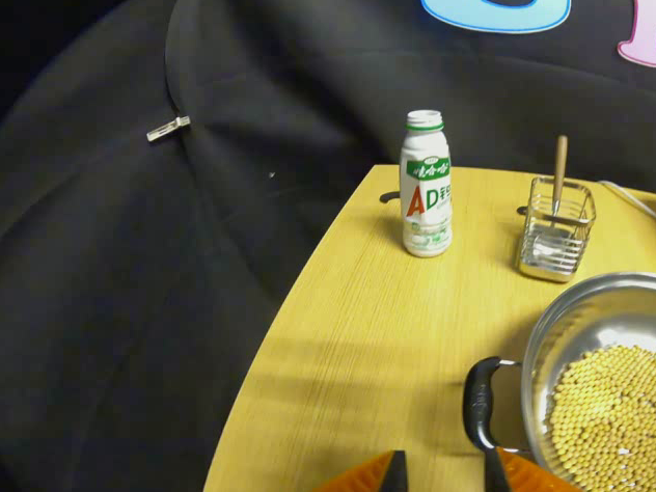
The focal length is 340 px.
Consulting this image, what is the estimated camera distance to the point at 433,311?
0.332 metres

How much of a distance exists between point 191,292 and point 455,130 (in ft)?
2.138

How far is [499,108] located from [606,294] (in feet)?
1.742

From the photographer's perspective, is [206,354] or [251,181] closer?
[206,354]

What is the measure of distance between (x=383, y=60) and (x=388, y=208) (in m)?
0.362

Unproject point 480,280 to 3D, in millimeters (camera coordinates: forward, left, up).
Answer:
(356, -173, -43)

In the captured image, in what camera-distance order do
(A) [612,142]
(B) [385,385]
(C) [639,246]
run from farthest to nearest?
1. (A) [612,142]
2. (C) [639,246]
3. (B) [385,385]

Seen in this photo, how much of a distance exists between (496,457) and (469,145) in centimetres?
69.7

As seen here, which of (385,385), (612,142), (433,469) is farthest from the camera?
(612,142)

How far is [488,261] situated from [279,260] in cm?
55.7

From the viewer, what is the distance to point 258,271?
83.0 centimetres

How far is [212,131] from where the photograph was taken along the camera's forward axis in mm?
706

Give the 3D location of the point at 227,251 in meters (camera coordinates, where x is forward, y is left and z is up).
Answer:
(0.768, 0.239, -0.006)

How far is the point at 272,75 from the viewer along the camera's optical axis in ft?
2.094

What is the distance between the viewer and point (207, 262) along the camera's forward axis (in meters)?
0.703

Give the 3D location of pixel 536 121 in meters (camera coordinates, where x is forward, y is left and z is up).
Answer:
(0.566, -0.394, 0.321)

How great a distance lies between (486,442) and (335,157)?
26.75 inches

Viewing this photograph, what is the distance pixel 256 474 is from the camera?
0.223 meters

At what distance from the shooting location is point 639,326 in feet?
0.700

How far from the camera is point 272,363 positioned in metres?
0.319

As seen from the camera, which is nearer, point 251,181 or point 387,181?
point 387,181

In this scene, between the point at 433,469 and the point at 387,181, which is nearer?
the point at 433,469

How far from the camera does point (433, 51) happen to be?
54.3 cm
